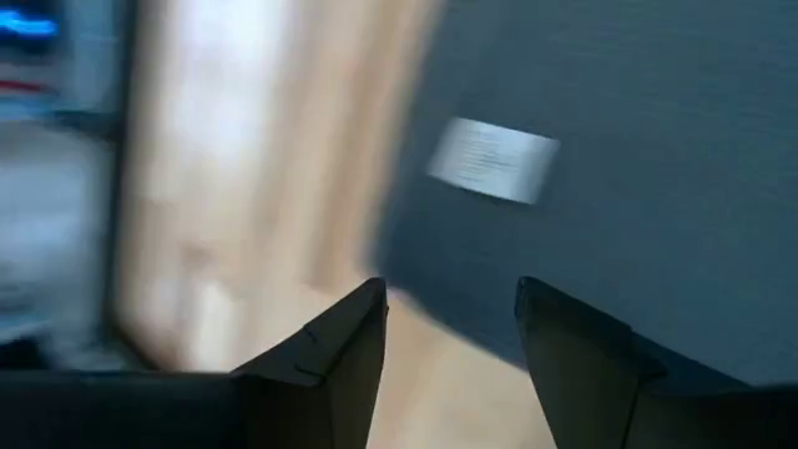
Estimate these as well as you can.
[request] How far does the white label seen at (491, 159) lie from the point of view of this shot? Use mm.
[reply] 164
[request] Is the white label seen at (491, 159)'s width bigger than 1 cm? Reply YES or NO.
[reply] YES
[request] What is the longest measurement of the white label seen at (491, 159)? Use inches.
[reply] 2
